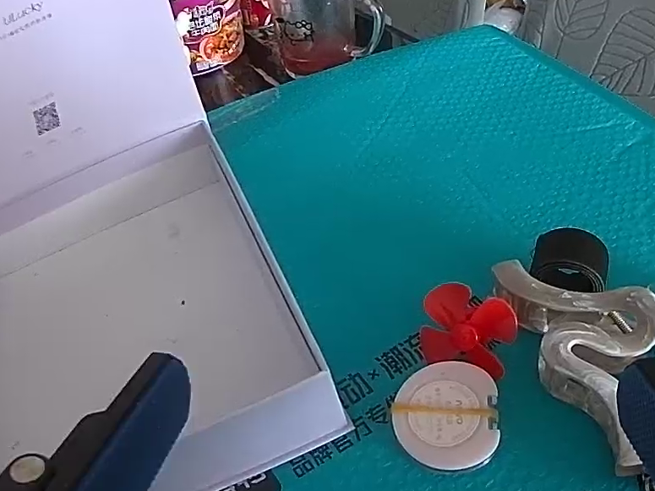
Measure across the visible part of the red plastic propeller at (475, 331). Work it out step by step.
Physical size ≈ 4.1 cm
Edges: (430, 320), (512, 340)
Size in the image = √((512 − 430)² + (340 − 320)²) = 84 px
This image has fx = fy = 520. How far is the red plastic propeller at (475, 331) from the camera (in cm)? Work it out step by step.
Depth = focal length × physical size / size in the image = 520 × 4.1 / 84 = 25.4 cm
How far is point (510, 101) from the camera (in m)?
0.415
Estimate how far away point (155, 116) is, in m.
0.324
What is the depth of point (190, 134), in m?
0.338
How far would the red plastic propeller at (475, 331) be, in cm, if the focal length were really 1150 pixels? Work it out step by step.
Depth = focal length × physical size / size in the image = 1150 × 4.1 / 84 = 56.1 cm
